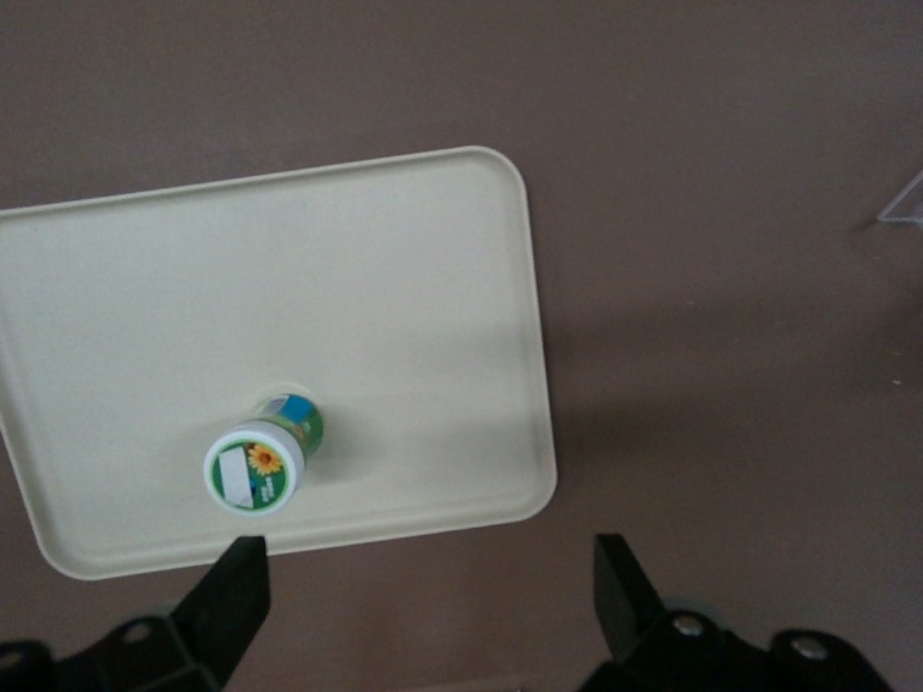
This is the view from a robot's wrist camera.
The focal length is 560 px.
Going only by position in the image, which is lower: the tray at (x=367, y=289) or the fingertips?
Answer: the fingertips
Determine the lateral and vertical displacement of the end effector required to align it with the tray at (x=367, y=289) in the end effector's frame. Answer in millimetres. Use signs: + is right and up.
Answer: [-61, 63]
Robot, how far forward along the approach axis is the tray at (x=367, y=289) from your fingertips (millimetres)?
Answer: 237
